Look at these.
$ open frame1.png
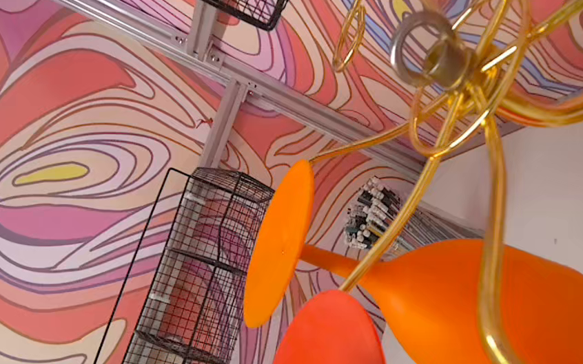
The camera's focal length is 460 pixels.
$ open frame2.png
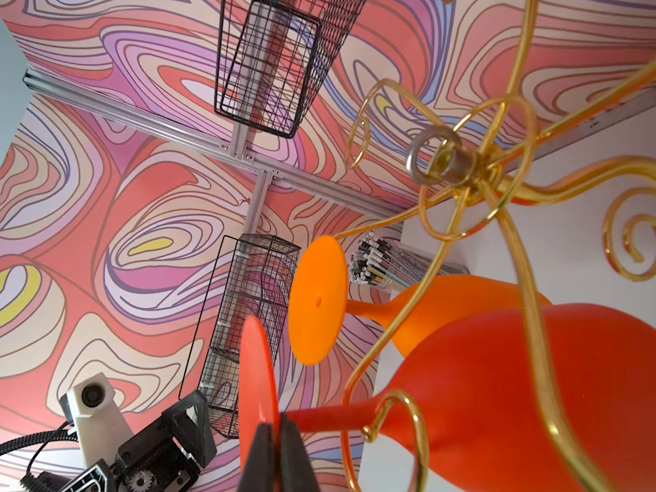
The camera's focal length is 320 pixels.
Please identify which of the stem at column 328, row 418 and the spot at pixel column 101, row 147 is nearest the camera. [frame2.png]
Should be the stem at column 328, row 418.

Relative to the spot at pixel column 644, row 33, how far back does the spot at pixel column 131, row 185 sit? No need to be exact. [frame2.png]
The spot at pixel column 131, row 185 is farther by 28 cm.

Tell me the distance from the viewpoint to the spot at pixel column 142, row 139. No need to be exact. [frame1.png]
I'd say 78 cm.

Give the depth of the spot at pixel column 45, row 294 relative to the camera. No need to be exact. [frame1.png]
Roughly 69 cm.

